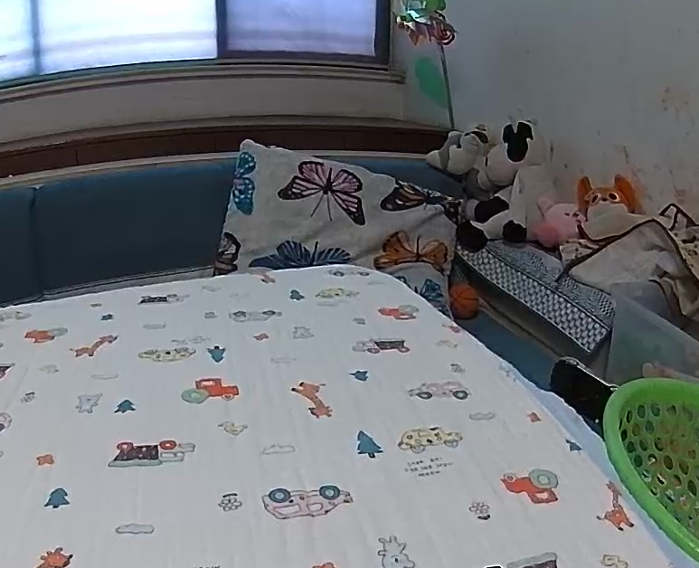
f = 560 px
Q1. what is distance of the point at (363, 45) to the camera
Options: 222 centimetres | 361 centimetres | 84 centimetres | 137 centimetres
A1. 222 centimetres

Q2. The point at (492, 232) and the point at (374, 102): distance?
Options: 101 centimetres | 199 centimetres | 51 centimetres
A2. 101 centimetres

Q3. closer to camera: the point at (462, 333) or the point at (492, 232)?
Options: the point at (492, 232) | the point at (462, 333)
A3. the point at (462, 333)

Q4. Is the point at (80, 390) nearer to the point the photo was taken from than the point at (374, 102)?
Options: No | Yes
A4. Yes

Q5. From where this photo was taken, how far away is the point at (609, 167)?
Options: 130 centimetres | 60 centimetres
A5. 130 centimetres

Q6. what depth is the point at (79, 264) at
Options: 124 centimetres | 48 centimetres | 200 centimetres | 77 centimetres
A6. 124 centimetres

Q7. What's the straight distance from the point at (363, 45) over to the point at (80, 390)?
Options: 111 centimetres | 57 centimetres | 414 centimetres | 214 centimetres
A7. 214 centimetres

